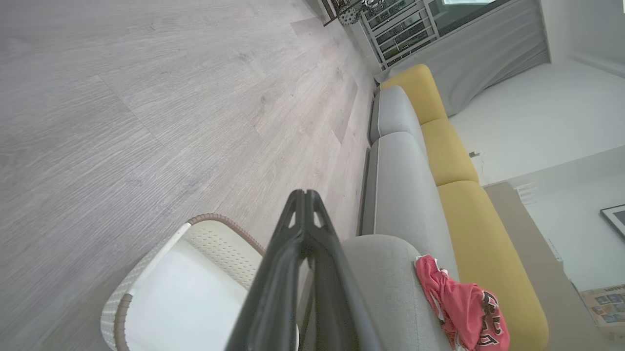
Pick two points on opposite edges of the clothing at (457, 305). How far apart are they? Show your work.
Actual span ≈ 13.0 cm
Edge pixels: (438, 316), (487, 290)
Span in pixels = √((487 − 438)² + (316 − 290)²) = 55 px
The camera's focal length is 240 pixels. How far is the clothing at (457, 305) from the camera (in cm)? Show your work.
Depth = focal length × actual span ÷ span in pixels = 240 × 13.0 ÷ 55 = 56.7 cm
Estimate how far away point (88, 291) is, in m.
0.350
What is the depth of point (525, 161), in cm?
210.4
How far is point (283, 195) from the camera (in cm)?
82.8
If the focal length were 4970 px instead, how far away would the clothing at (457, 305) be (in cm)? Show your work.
Depth = focal length × actual span ÷ span in pixels = 4970 × 13.0 ÷ 55 = 1174.7 cm
